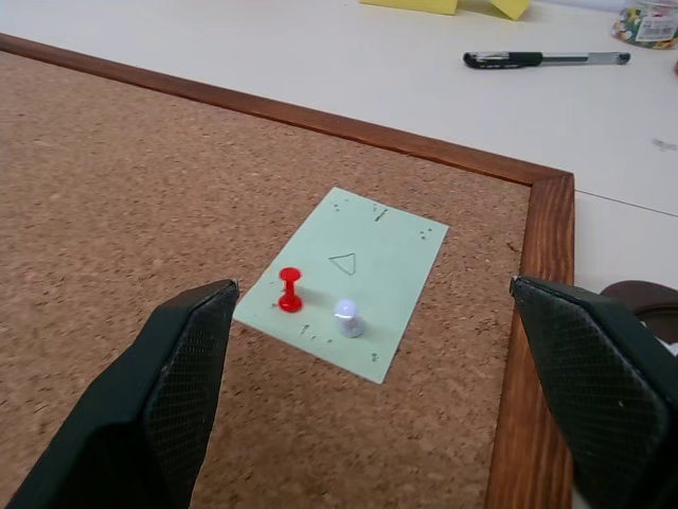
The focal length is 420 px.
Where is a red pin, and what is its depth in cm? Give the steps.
Position in the image: (289, 290)
Opposite edges: (290, 267), (290, 312)
Apparent size = 312 - 267 = 45 px
Physical size ~ 1.4 cm
Distance from the camera = focal length * physical size / apparent size = 420 * 1.4 / 45 = 13.1 cm
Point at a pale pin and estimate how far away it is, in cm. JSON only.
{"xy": [348, 317], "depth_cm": 12.5}
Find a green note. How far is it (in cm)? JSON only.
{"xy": [341, 283], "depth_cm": 14.0}
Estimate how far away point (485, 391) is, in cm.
11.4
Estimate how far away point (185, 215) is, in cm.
16.1
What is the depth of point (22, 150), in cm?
18.7
